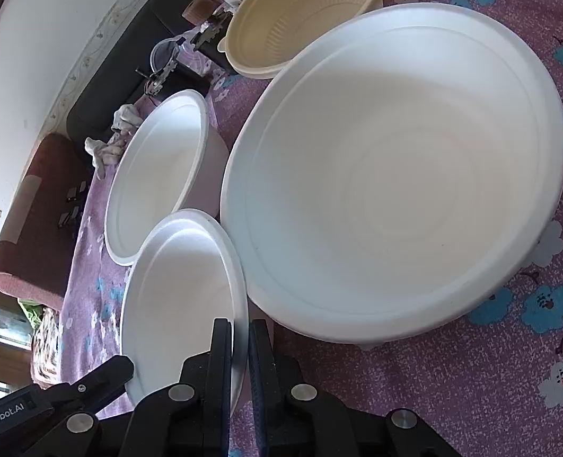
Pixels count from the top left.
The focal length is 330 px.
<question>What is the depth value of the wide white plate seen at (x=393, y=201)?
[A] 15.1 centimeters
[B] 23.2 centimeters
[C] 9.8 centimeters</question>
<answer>[A]</answer>
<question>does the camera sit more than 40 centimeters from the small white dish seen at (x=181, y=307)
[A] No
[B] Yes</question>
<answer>[A]</answer>
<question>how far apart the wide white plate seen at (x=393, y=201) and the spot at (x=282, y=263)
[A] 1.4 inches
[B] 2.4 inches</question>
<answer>[B]</answer>
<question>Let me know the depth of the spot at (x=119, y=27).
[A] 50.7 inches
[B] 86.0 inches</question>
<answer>[A]</answer>
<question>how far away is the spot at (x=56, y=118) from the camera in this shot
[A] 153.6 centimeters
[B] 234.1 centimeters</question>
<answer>[A]</answer>
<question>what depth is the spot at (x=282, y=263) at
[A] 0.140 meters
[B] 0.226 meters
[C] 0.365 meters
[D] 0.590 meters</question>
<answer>[A]</answer>
